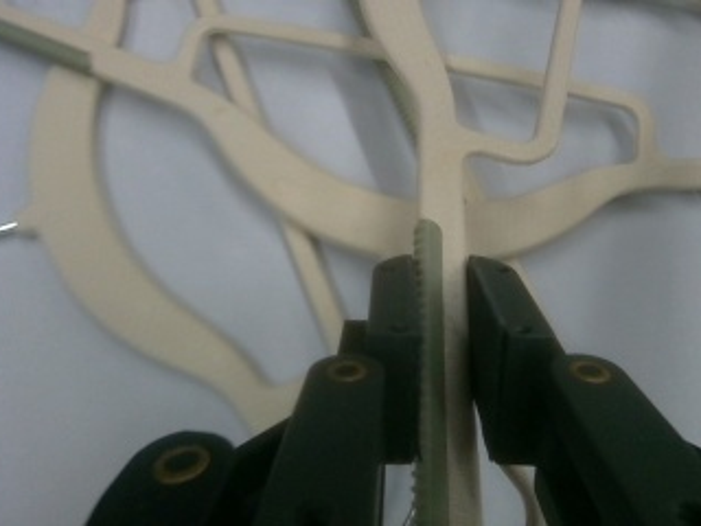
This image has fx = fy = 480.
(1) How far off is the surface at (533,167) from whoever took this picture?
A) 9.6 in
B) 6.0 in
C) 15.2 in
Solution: B
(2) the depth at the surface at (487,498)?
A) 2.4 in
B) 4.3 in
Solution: B
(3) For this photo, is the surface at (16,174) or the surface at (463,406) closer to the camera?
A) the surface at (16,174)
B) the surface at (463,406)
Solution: B
